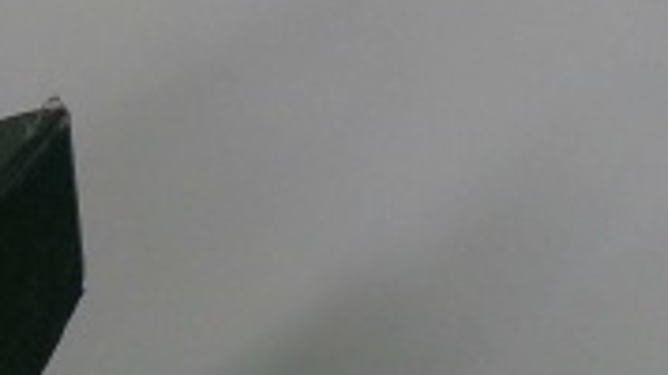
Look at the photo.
(1) Relative to the camera, is pixel (632,305) farther off than pixel (24,249)?
Solution: Yes.
(2) At what distance from the camera does pixel (118,193) appear?
Solution: About 16.3 centimetres.
(3) Give me the depth of pixel (455,219).
Solution: About 15.6 centimetres.
(4) Pixel (414,301) is how far from the camera?
Solution: About 14.9 centimetres.
(5) Please tell me the depth of pixel (114,358) as seen from the camera.
Solution: About 14.7 centimetres.
(6) How far off is pixel (643,211) from whoever took this picture?
Solution: About 15.5 centimetres.
